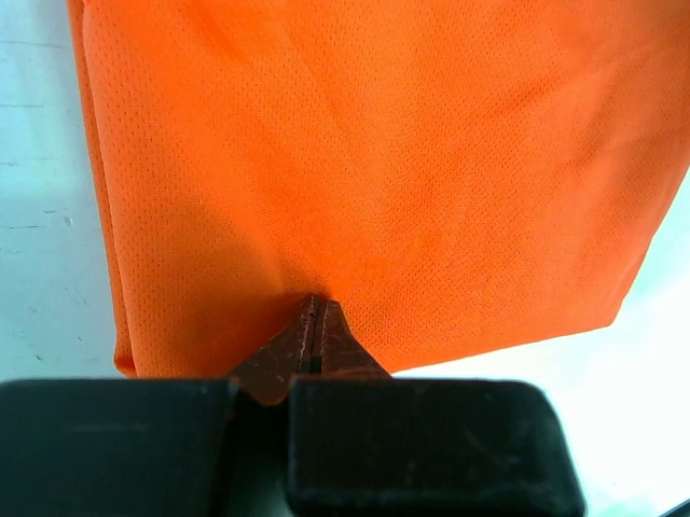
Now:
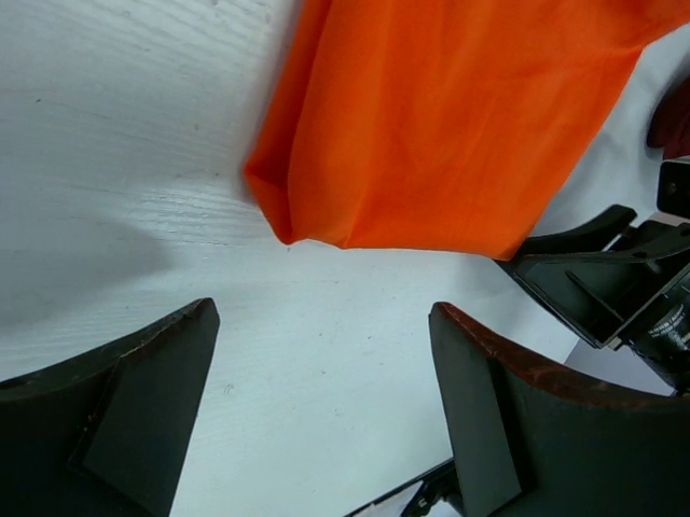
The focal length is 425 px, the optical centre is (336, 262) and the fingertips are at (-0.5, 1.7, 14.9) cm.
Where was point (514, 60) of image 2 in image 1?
[486, 95]
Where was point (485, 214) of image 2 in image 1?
[516, 302]
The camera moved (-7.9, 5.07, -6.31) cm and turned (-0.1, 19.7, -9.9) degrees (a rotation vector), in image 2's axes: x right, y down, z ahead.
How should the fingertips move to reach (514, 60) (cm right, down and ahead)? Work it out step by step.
Match in image 1: (486, 95)
Lens distortion: small
Corrected for the turn = (486, 95) rotated by (0.1, -19.7, 9.9) degrees = (359, 120)
Shift in x = 359 - 514 = -155 px
Pixels from centre = 359 - 336 = 23 px
Depth = (focal length * move right - pixels from centre * move ahead) / shift = (425 * (-7.9) - 23 * (-6.31)) / (-155) = (-3357.5 - (-145.13)) / (-155) = -3212.37 / (-155) = 20.7 cm
Right of the camera = (x - centre x) * depth / focal length = (514 - 336) * 20.7 / 425 = 8.7 cm
Down from the camera = (y - centre y) * depth / focal length = (60 - 262) * 20.7 / 425 = -9.8 cm
From the fingertips = (right, down, depth) - fingertips = (8.7, -9.8, 20.7) - (-0.5, 1.7, 14.9) = (9.2, -11.5, 5.8) cm
Between the fingers? no
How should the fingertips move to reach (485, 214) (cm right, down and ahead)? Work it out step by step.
Match in image 1: (516, 302)
Lens distortion: small
Corrected for the turn = (516, 302) rotated by (0.1, -19.7, 9.9) degrees = (352, 314)
Shift in x = 352 - 485 = -133 px
Pixels from centre = 352 - 336 = 16 px
Depth = (focal length * move right - pixels from centre * move ahead) / shift = (425 * (-7.9) - 16 * (-6.31)) / (-133) = (-3357.5 - (-100.96)) / (-133) = -3256.54 / (-133) = 24.5 cm
Right of the camera = (x - centre x) * depth / focal length = (485 - 336) * 24.5 / 425 = 8.6 cm
Down from the camera = (y - centre y) * depth / focal length = (214 - 262) * 24.5 / 425 = -2.8 cm
From the fingertips = (right, down, depth) - fingertips = (8.6, -2.8, 24.5) - (-0.5, 1.7, 14.9) = (9.1, -4.5, 9.6) cm
Between the fingers? no
